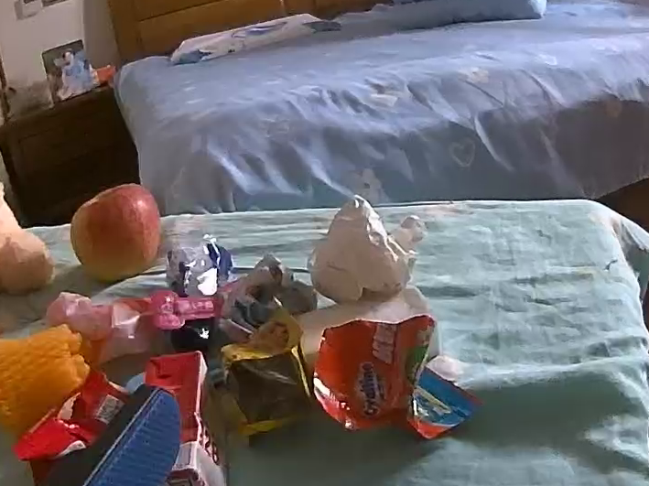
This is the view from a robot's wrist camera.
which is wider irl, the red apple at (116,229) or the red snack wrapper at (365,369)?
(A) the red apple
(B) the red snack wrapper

A

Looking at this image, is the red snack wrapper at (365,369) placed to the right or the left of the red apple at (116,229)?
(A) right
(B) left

A

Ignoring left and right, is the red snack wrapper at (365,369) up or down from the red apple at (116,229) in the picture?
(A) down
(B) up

A

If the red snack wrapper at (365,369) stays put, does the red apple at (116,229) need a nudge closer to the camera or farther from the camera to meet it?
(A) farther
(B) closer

B

